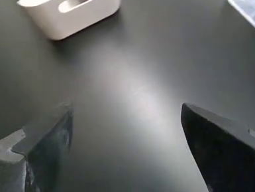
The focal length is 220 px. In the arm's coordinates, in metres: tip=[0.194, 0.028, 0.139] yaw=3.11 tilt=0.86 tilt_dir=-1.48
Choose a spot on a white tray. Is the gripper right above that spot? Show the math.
White tray: pixel (73, 7)
Spot straight below the gripper: (136, 152)
Error right in the picture ≈ -0.068 m
Error up in the picture ≈ 0.168 m
Picture right, in the arm's axes = (cos(yaw), sin(yaw)) = (cos(3.11), sin(3.11)) = (-1.000, 0.032)
Picture up, in the arm's axes = (-sin(yaw), cos(yaw)) = (-0.032, -1.000)
Move = error right × picture right + error up × picture up = -0.068 × (-1.000, 0.032) + 0.168 × (-0.032, -1.000) = (0.063, -0.170) m
Target = tip + move = (0.194, 0.028) + (0.063, -0.170) = (0.257, -0.142) m
Distance to move = √(0.063² + (-0.170)²) = 0.181 m
Lined up (within 0.02 m)? 0.181 ≥ 0.02, so no
